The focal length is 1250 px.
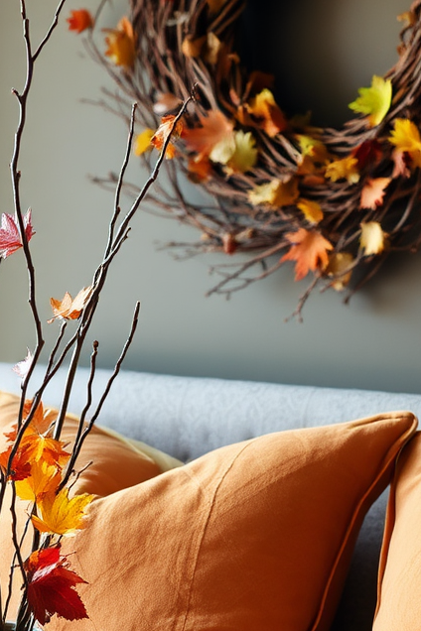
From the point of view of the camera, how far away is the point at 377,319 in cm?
219

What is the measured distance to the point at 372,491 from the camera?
159 cm

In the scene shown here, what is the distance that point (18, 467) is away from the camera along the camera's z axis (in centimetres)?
130

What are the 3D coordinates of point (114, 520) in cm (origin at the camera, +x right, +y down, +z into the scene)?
(-12, 26, 159)

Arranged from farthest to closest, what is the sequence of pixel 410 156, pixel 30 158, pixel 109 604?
pixel 30 158 > pixel 410 156 > pixel 109 604

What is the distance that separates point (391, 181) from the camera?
206 centimetres

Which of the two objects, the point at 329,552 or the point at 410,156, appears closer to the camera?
the point at 329,552

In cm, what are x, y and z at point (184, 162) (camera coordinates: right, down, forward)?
(-5, -26, 225)

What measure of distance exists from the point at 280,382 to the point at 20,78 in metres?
0.82

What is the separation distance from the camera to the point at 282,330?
7.46 feet

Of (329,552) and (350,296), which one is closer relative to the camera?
(329,552)

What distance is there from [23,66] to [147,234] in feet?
1.55

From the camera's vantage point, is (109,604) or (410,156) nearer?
(109,604)

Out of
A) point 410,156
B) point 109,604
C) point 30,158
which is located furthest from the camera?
point 30,158

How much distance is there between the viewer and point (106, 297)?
245cm

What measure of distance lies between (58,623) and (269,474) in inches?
12.9

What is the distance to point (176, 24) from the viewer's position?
2.24 metres

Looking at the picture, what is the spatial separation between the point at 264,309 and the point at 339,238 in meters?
0.21

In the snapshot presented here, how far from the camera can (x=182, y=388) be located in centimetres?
215

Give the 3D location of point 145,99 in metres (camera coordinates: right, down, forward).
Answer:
(-0.12, -0.38, 2.32)

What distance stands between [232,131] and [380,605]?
97 centimetres

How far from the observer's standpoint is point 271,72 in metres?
2.26

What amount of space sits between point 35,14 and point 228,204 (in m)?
0.62
